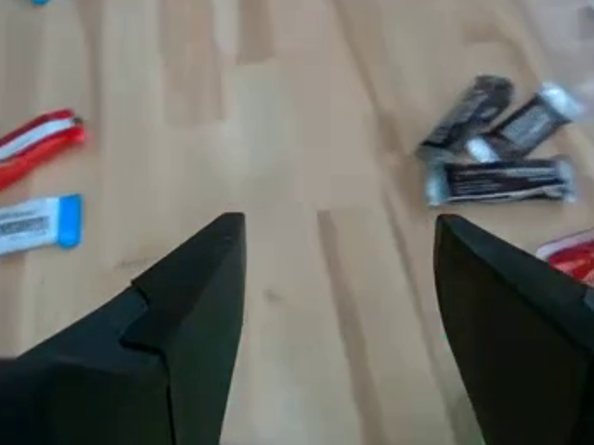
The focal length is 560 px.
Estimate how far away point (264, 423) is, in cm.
28.0
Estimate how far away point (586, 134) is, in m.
0.36
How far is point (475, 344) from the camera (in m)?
0.09
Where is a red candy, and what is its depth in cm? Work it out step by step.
Position in the image: (31, 146)
Edges: (1, 139), (23, 176)
Size in the image = √((23 - 1)² + (176 - 139)²) = 43 px
Physical size ≈ 2.8 cm
Depth = focal length · physical size / size in the image = 560 · 2.8 / 43 = 36.5 cm
